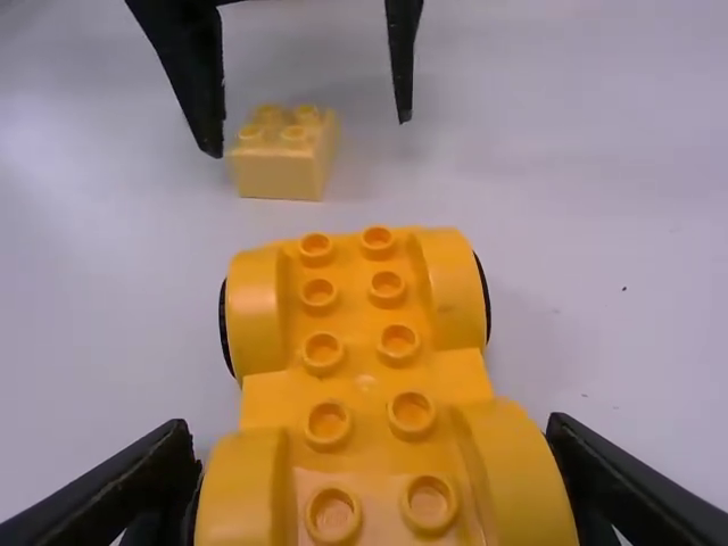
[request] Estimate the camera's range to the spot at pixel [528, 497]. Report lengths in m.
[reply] 0.064 m
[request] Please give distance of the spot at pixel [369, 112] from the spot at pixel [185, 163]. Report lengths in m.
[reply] 0.087 m
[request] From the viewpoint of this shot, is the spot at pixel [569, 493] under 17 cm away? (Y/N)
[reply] Y
